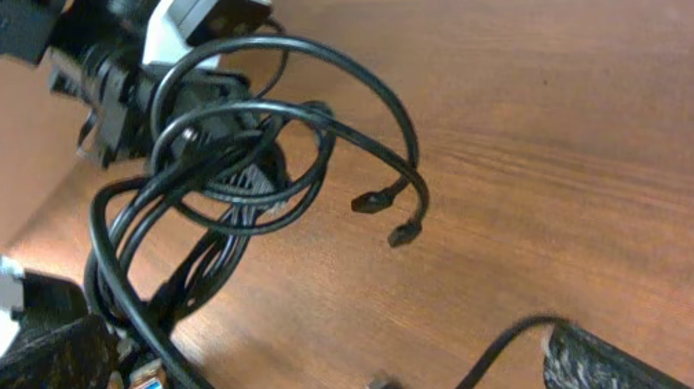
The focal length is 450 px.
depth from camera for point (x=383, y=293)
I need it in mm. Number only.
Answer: 418
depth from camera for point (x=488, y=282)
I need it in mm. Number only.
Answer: 381
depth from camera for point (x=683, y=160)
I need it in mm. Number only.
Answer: 364
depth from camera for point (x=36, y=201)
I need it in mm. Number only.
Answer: 848
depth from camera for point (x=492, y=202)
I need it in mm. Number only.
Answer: 420
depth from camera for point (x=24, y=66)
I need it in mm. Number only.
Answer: 778
